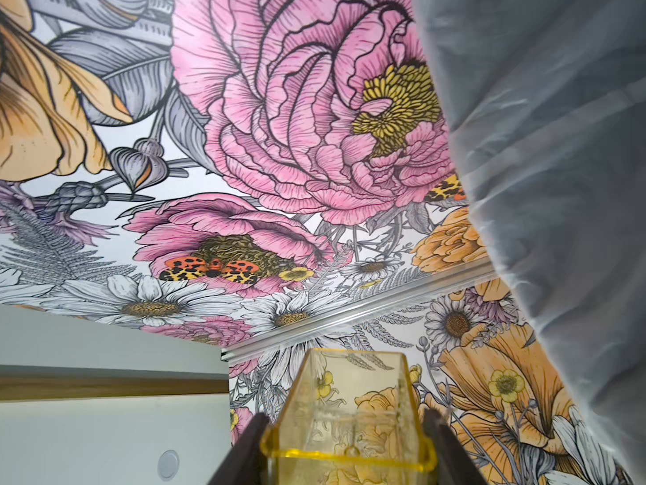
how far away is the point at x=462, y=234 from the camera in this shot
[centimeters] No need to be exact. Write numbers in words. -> Fifty-one centimetres
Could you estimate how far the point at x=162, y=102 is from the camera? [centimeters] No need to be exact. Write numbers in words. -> Twenty-five centimetres
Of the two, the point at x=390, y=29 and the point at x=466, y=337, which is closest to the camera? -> The point at x=390, y=29
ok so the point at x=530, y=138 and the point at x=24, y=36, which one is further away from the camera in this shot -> The point at x=24, y=36
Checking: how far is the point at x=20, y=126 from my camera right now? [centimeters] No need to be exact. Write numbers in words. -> Twenty-five centimetres
